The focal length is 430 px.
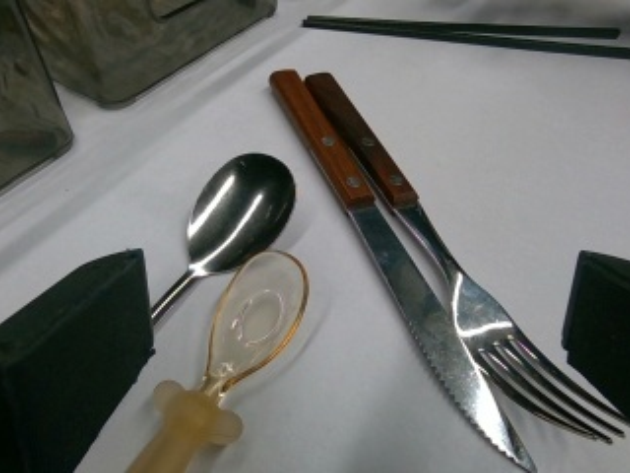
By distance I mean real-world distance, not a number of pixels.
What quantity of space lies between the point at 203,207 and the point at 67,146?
0.253ft

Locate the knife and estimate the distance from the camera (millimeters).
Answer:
(412, 286), 157 millimeters

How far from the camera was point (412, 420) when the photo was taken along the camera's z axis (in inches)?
5.16

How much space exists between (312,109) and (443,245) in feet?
0.302

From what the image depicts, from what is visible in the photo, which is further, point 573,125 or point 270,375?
point 573,125

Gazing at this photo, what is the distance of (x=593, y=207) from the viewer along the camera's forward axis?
20.0 centimetres

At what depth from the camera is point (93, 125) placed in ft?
0.666

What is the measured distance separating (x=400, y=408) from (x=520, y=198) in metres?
0.120

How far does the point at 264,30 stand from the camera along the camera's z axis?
0.277 meters

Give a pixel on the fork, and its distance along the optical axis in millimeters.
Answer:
[463, 296], 158 millimeters

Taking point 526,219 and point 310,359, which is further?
point 526,219

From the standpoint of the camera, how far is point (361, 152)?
0.194 meters

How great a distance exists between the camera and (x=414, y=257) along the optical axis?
0.170 meters

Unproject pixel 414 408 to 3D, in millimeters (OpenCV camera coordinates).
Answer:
(31, 54, 133)

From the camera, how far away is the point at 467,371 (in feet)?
0.456

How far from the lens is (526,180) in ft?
0.681

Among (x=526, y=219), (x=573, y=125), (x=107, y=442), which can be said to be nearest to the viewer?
(x=107, y=442)

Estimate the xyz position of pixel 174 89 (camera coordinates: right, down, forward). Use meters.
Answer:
(-0.075, -0.078, 0.227)

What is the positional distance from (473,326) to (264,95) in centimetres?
15.8
